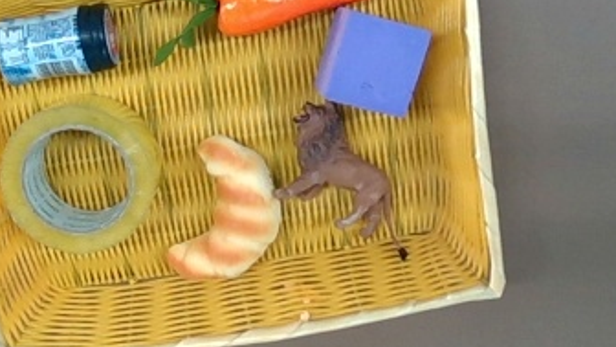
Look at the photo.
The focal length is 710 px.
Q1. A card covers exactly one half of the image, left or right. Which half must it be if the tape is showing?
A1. right

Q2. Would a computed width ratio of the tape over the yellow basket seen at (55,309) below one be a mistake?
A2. no

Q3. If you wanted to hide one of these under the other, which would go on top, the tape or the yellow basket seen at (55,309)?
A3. the yellow basket

